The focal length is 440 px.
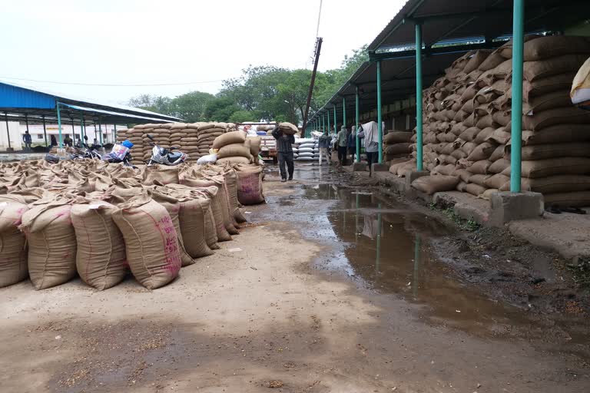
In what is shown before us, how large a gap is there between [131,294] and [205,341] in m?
1.00

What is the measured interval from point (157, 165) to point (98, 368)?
4060 millimetres

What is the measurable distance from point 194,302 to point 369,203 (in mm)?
5154

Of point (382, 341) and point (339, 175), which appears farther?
point (339, 175)

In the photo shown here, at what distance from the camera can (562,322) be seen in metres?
2.77

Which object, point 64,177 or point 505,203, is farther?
point 64,177

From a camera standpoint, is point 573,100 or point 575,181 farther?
point 575,181

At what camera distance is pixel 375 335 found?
259 centimetres

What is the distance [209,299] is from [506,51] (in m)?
4.87

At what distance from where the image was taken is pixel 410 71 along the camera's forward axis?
37.6 feet

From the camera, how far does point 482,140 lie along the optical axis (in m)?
6.04

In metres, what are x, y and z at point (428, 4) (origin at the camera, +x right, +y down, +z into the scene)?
(1.95, -2.82, 6.46)

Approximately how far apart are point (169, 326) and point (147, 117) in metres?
32.9

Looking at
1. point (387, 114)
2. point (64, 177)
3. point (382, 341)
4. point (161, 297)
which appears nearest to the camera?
point (382, 341)

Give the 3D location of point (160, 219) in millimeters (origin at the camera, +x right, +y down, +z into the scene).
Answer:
(-1045, 176, 3422)

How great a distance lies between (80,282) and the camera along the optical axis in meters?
3.45

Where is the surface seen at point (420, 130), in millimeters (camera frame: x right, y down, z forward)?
(2281, -1193, 8016)

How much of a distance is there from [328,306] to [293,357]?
0.74m

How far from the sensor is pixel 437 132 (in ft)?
26.3

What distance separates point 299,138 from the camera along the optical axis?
928 inches

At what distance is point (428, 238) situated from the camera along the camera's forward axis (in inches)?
199

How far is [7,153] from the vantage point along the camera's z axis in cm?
2458

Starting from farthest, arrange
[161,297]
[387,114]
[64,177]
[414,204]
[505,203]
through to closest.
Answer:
1. [387,114]
2. [414,204]
3. [64,177]
4. [505,203]
5. [161,297]
